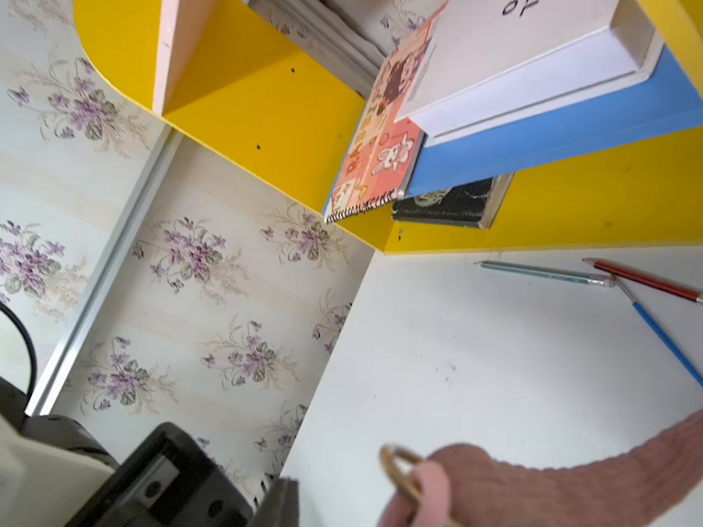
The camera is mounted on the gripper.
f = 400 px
Point (470, 22) — depth? Tell me briefly.
Answer:
The distance between the lens and point (470, 22) is 14.5 in.
Point (411, 374) — depth? Tell me briefly.
Answer:
The distance between the lens and point (411, 374) is 20.5 in.
Point (672, 257) — depth? Tell me briefly.
Answer:
The distance between the lens and point (672, 257) is 12.8 in.
